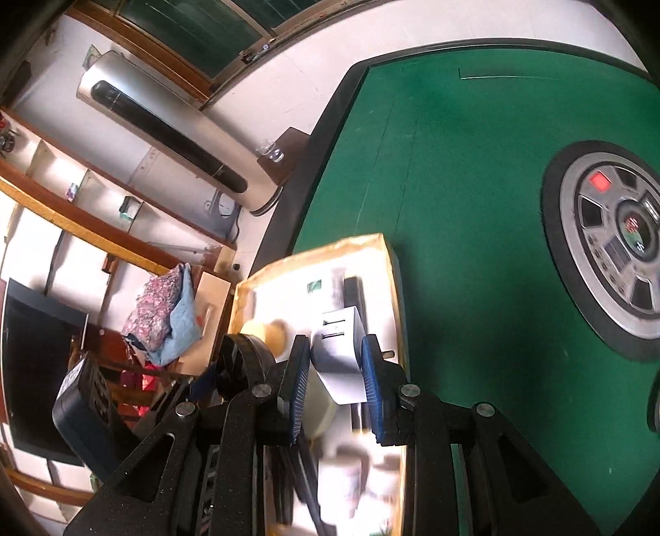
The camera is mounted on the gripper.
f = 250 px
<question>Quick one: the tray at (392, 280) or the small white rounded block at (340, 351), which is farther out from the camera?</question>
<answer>the tray</answer>
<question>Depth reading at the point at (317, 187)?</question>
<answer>32.0cm</answer>
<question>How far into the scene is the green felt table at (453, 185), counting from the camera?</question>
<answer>20.5cm</answer>
